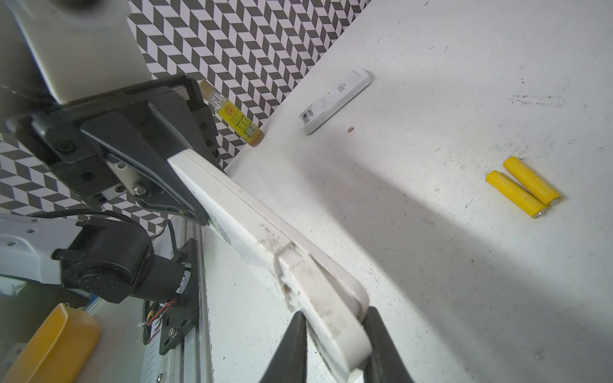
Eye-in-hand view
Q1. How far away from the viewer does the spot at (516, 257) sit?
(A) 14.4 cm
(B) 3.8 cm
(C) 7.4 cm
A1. (A) 14.4 cm

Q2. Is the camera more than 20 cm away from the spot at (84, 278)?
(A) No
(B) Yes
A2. (B) Yes

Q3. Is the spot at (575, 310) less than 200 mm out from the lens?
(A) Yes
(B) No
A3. (A) Yes

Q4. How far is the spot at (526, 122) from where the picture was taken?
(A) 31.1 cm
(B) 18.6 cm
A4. (B) 18.6 cm

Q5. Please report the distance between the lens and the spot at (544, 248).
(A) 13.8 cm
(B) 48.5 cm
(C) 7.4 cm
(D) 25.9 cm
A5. (A) 13.8 cm

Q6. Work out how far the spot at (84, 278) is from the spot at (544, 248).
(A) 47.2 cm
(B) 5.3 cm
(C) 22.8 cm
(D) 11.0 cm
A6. (A) 47.2 cm

